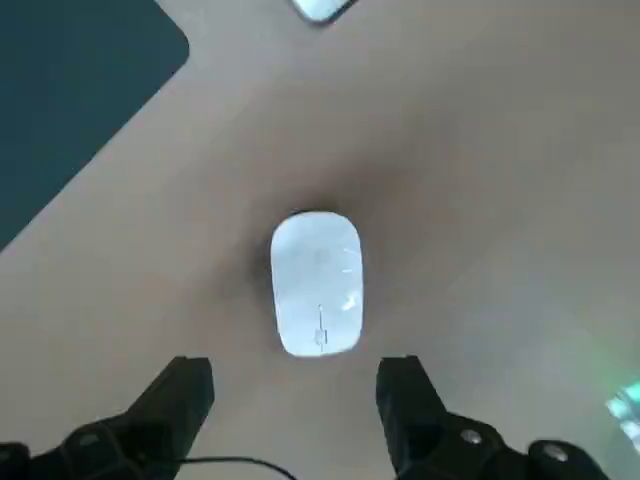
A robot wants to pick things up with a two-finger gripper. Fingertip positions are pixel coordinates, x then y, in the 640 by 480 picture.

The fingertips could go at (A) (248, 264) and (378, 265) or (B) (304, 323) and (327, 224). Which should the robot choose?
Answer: A

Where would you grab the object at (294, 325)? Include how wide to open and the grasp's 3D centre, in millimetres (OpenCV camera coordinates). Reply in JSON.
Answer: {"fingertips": [[257, 280], [371, 273]], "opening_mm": 77, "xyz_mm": [-5, 22, 260]}

